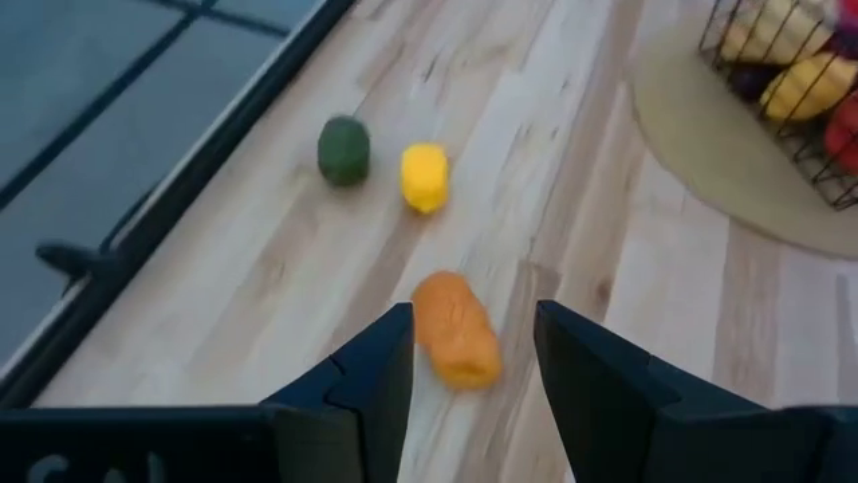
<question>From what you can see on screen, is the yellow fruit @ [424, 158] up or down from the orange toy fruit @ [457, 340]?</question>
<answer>Up</answer>
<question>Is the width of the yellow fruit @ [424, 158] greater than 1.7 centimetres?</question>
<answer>Yes</answer>
